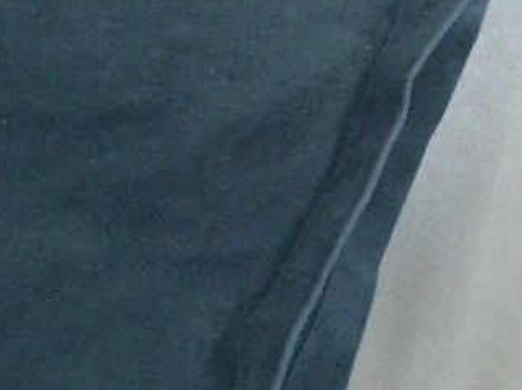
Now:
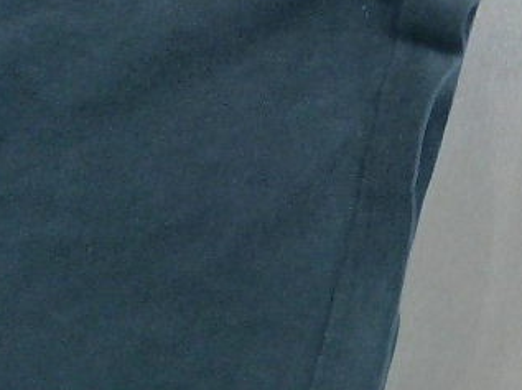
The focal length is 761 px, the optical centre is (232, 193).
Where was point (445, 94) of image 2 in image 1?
[479, 19]
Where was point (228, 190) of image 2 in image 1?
[201, 80]
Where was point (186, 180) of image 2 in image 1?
[149, 57]
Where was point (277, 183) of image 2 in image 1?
[265, 84]
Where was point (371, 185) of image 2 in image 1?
[380, 108]
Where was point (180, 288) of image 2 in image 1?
[116, 197]
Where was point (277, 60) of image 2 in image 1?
out of view
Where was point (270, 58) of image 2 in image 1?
out of view
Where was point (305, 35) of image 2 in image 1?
out of view
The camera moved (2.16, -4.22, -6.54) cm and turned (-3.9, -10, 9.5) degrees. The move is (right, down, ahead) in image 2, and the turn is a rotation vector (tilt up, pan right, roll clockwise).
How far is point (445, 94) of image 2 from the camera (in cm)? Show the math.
Same point in image 1: (479, 19)
Lens distortion: small
Corrected for the turn = (479, 19) rotated by (3.9, 10, -9.5) degrees = (602, -106)
Parallax in y = -106 - 94 = -200 px
Pixels from centre = -106 - 193 = -299 px
Depth = (focal length * move down - pixels from centre * move ahead) / parallax = (761 * (-4.22) - (-299) * (-6.54)) / (-200) = (-3211.42 - 1955.46) / (-200) = -5166.88 / (-200) = 25.8 cm
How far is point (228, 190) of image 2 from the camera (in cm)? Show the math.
Same point in image 1: (201, 80)
Lens distortion: small
Corrected for the turn = (201, 80) rotated by (3.9, 10, -9.5) degrees = (311, 21)
Parallax in y = 21 - 190 = -169 px
Pixels from centre = 21 - 193 = -172 px
Depth = (focal length * move down - pixels from centre * move ahead) / parallax = (761 * (-4.22) - (-172) * (-6.54)) / (-169) = (-3211.42 - 1124.88) / (-169) = -4336.3 / (-169) = 25.7 cm
